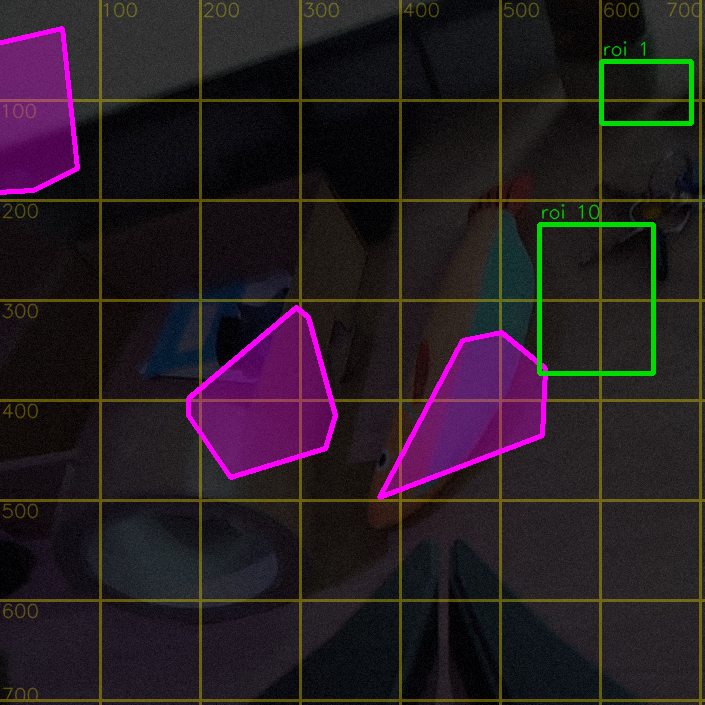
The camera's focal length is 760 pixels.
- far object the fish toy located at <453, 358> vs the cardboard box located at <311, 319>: cardboard box
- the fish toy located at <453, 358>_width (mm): 49
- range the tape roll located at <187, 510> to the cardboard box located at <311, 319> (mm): 156
